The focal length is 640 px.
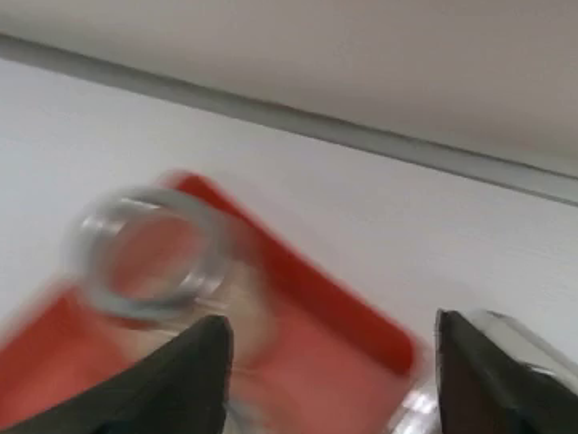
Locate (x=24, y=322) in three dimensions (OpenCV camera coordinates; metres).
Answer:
(-0.141, 0.057, 0.351)

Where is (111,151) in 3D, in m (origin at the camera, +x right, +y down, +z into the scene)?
(-0.123, -0.046, 0.461)

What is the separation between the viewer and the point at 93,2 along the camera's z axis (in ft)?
1.506

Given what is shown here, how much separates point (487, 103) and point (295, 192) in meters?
0.137

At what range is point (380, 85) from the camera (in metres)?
0.419

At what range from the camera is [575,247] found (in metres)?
0.384

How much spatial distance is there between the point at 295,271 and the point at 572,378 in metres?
0.169

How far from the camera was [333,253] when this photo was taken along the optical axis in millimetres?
401

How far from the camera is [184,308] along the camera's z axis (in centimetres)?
28.9

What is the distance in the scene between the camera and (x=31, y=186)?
0.454 m

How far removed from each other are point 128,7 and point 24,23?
0.113m

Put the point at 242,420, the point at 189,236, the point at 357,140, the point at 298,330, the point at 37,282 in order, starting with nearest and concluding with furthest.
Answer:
the point at 242,420, the point at 189,236, the point at 298,330, the point at 37,282, the point at 357,140

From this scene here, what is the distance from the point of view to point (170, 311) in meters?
0.286

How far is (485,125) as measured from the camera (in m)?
0.411

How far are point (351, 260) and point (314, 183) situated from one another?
0.205 ft

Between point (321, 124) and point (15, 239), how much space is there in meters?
0.220

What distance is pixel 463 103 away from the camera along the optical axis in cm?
40.2

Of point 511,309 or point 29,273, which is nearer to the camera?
point 511,309

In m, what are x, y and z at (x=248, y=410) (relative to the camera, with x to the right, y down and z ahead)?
(-0.017, 0.083, 0.270)

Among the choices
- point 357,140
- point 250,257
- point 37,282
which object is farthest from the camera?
point 357,140

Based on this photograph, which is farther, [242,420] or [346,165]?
[346,165]

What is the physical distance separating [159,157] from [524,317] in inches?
10.48

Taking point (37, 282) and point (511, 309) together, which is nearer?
point (511, 309)
